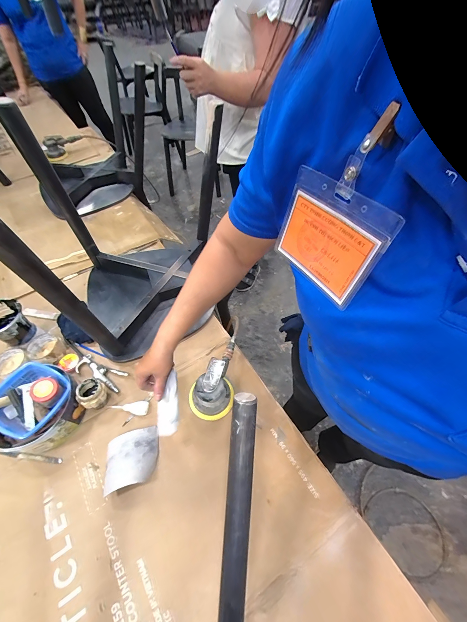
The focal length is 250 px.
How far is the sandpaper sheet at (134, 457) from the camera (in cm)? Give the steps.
Endpoints: (156, 426), (104, 496)
Physical size ≈ 19.5 cm
Size in pixels = √((156 − 104)² + (496 − 426)²) = 87 px
Distance from the camera = focal length × physical size / size in pixels = 250 × 19.5 / 87 = 56.0 cm
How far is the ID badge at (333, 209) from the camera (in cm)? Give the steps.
Endpoints: (400, 104), (291, 264)
Physical size ≈ 15.5 cm
Size in pixels = √((400 − 291)² + (264 − 104)²) = 194 px
Distance from the camera = focal length × physical size / size in pixels = 250 × 15.5 / 194 = 20.0 cm
